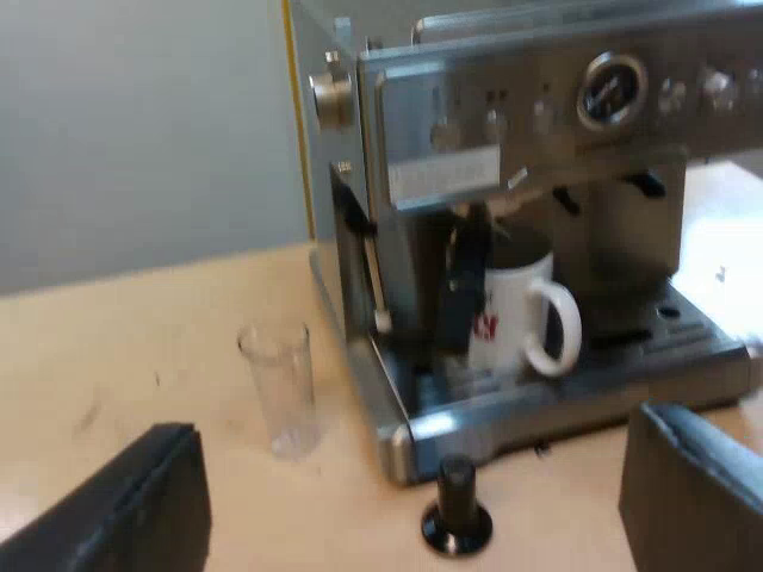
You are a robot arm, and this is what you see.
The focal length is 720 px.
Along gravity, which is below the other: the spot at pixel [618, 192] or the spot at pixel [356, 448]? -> The spot at pixel [356, 448].
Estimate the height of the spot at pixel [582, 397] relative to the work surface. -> 4.8 centimetres.
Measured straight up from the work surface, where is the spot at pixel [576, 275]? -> 7.2 centimetres.
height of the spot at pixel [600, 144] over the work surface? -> 24.4 centimetres.
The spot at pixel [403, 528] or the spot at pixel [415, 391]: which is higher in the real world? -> The spot at pixel [415, 391].
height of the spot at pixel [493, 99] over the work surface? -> 28.2 centimetres.
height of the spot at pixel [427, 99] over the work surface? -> 28.7 centimetres.
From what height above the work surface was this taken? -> 41.9 centimetres.
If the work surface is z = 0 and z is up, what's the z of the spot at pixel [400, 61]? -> 31.0 centimetres.
